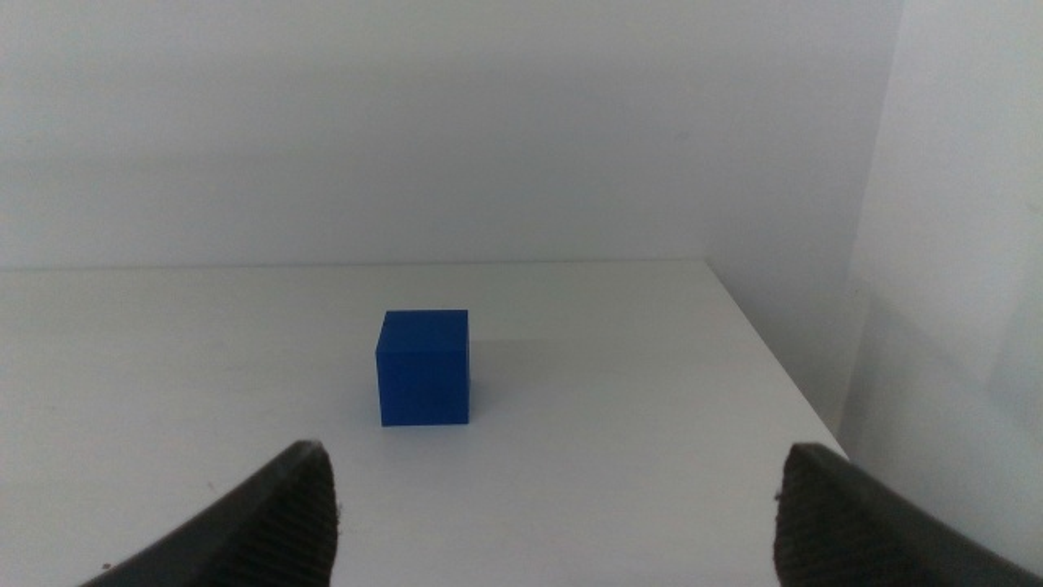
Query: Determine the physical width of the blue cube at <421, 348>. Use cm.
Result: Just about 4.9 cm.
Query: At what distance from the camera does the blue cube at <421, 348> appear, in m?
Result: It's roughly 0.407 m from the lens.
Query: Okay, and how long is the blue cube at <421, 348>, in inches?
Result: Roughly 2.7 in.
